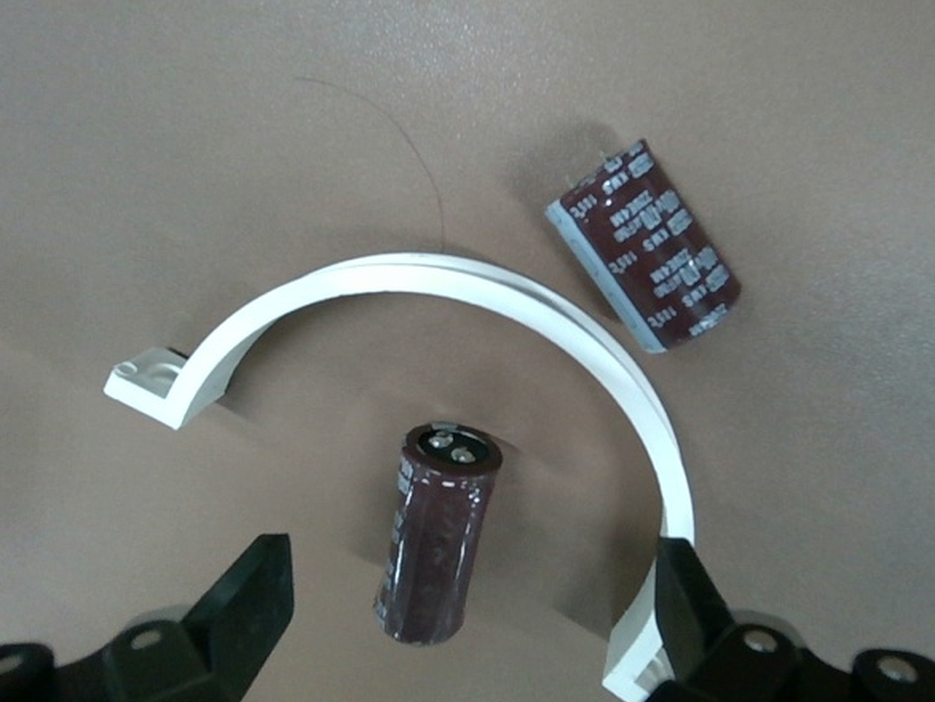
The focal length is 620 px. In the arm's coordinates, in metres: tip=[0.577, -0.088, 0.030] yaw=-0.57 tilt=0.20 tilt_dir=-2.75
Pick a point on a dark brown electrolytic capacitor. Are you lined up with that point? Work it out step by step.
Dark brown electrolytic capacitor: at (437, 535)
Spot straight below the gripper: (483, 536)
Offset right in the picture ≈ -0.012 m
Offset up in the picture ≈ 0.003 m
Picture right, in the arm's axes = (cos(yaw), sin(yaw)) = (cos(-0.57), sin(-0.57)) = (0.842, -0.540)
Picture up, in the arm's axes = (-sin(yaw), cos(yaw)) = (0.540, 0.842)
Move = offset right · picture right + offset up · picture up = -0.012 · (0.842, -0.540) + 0.003 · (0.540, 0.842) = (-0.008, 0.009) m
New position = tip + move = (0.577, -0.088) + (-0.008, 0.009) = (0.569, -0.079) m
Distance to move = √((-0.008)² + 0.009²) = 0.012 m
Lined up (within 0.02 m)? 0.012 < 0.02, so yes
